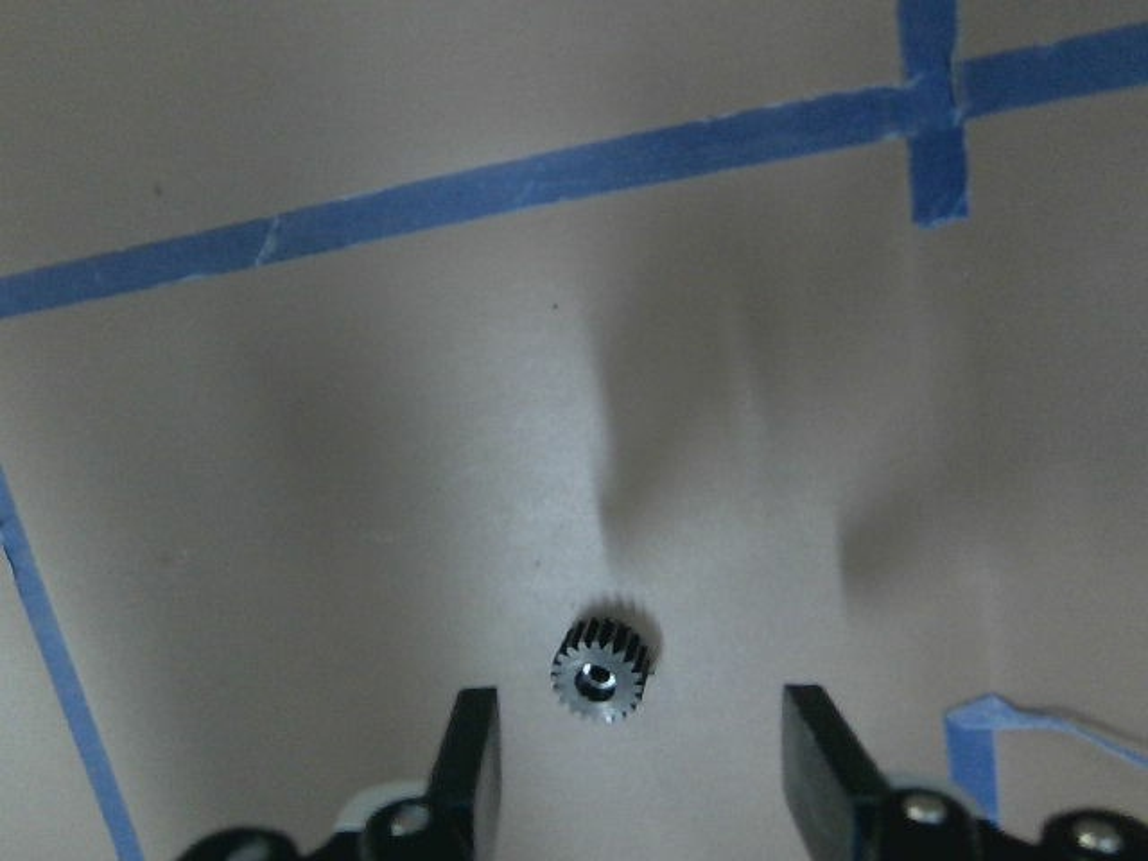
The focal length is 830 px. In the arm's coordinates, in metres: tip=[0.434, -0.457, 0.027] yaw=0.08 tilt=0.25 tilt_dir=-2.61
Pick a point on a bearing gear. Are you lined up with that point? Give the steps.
Bearing gear: at (605, 678)
Going straight down, the gripper lands at: (663, 645)
Error right in the image ≈ -0.013 m
Error up in the image ≈ -0.007 m
Image right, in the arm's axes = (cos(yaw), sin(yaw)) = (cos(0.08), sin(0.08)) = (0.997, 0.080)
Image up, in the arm's axes = (-sin(yaw), cos(yaw)) = (-0.080, 0.997)
Move = error right * image right + error up * image up = -0.013 * (0.997, 0.080) + (-0.007) * (-0.080, 0.997) = (-0.012, -0.008) m
New position = tip + move = (0.434, -0.457) + (-0.012, -0.008) = (0.422, -0.465) m
Length of the move = sqrt((-0.012)^2 + (-0.008)^2) = 0.014 m
Lined up (within 0.02 m)? 0.014 < 0.02, so yes
